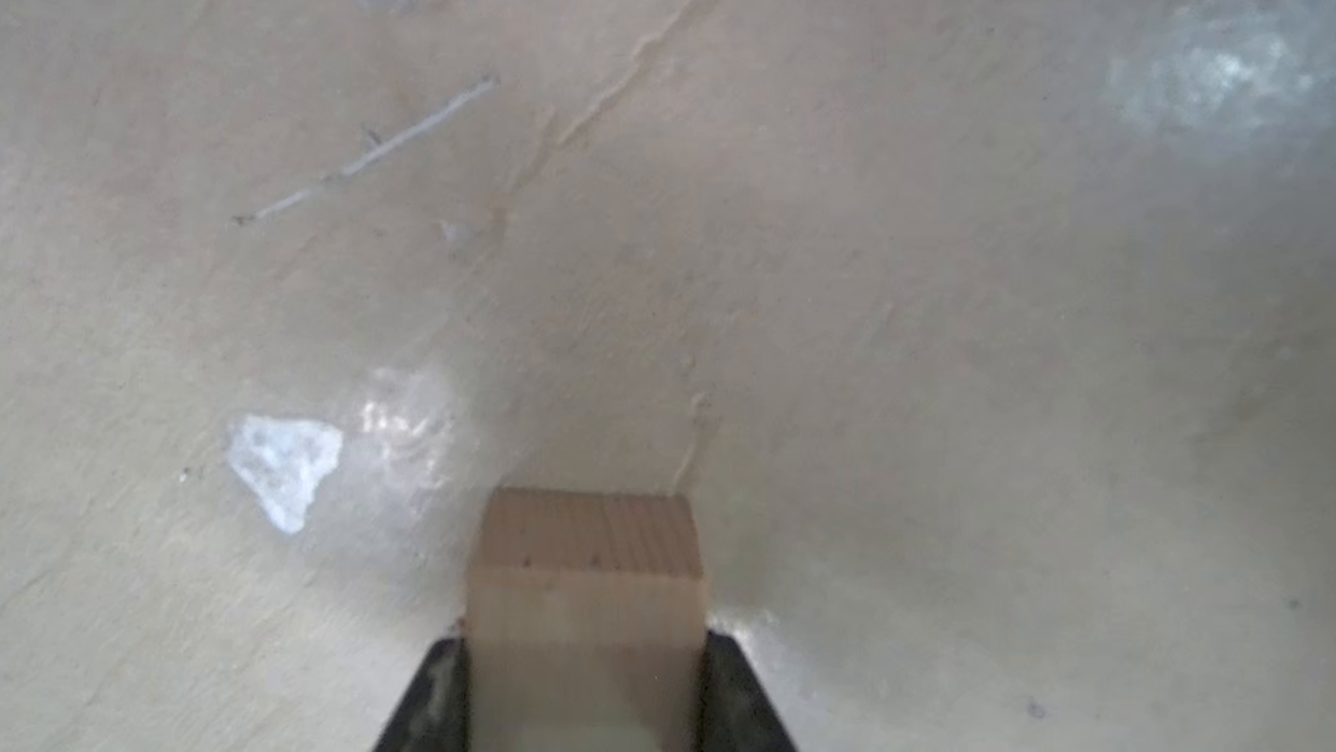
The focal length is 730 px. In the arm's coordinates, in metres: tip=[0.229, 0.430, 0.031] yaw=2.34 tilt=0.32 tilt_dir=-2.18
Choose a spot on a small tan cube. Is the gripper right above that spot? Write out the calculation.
Small tan cube: pixel (584, 579)
Where the gripper would land: (574, 692)
Error right in the image ≈ 0.002 m
Error up in the image ≈ 0.016 m
Image right, in the arm's axes = (cos(yaw), sin(yaw)) = (cos(2.34), sin(2.34)) = (-0.696, 0.718)
Image up, in the arm's axes = (-sin(yaw), cos(yaw)) = (-0.718, -0.696)
Move = error right × image right + error up × image up = 0.002 × (-0.696, 0.718) + 0.016 × (-0.718, -0.696) = (-0.013, -0.010) m
Goal = tip + move = (0.229, 0.430) + (-0.013, -0.010) = (0.216, 0.420) m
Length of the move = √((-0.013)² + (-0.010)²) = 0.016 m
Lined up (within 0.02 m)? 0.016 < 0.02, so yes
